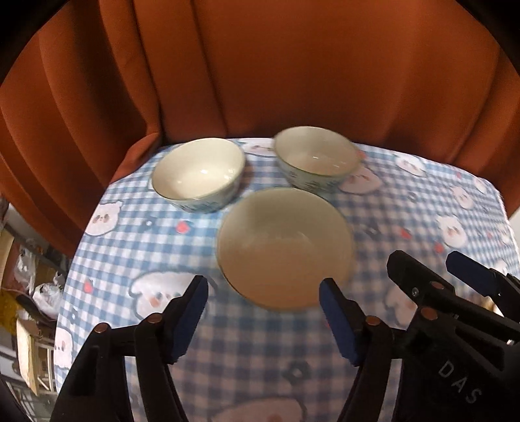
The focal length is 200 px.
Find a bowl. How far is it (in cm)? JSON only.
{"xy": [282, 239], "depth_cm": 21.7}
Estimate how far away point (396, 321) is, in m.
0.187
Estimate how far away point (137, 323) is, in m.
0.194
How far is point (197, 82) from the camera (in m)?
0.262
